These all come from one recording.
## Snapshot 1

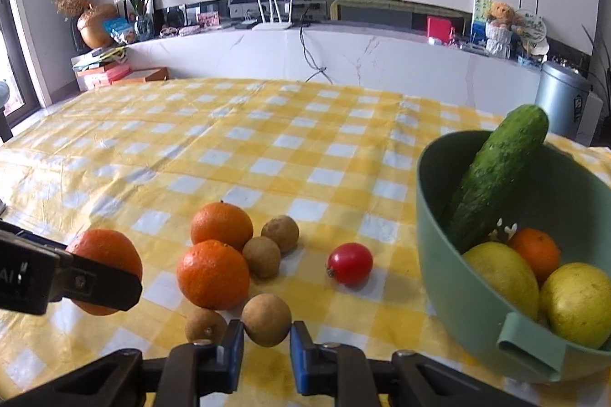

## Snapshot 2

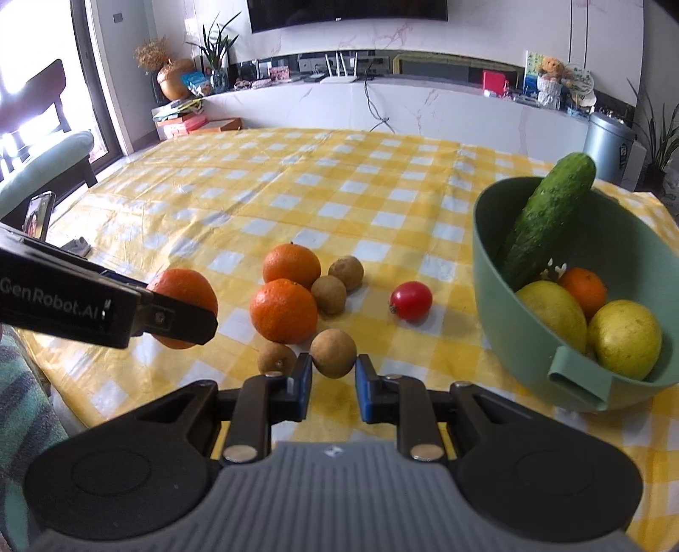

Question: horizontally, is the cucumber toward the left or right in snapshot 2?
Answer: Right

